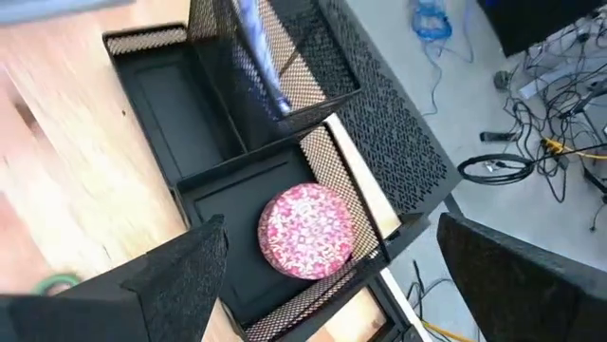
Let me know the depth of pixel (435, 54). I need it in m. 1.668
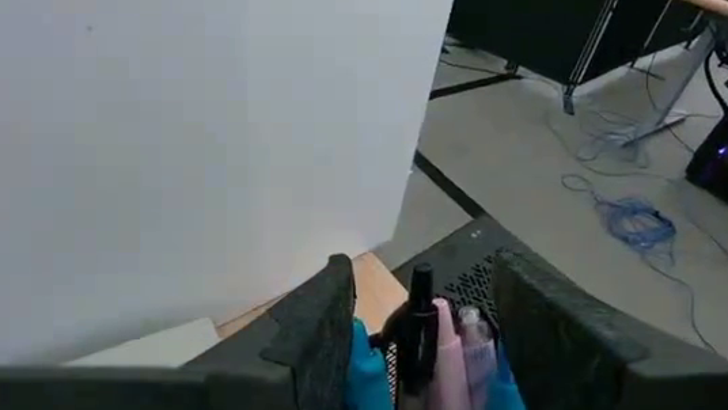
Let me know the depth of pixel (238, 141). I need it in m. 0.160
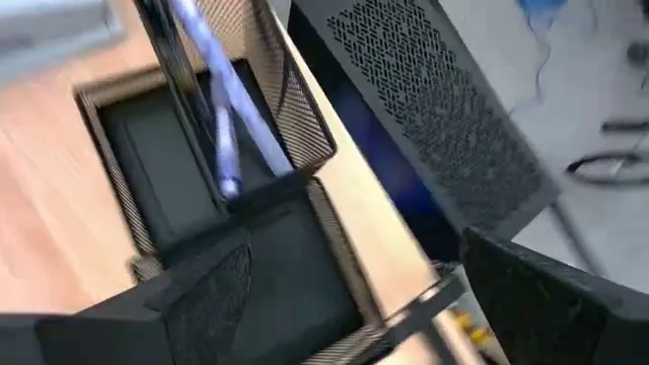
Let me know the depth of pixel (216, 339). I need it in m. 0.077
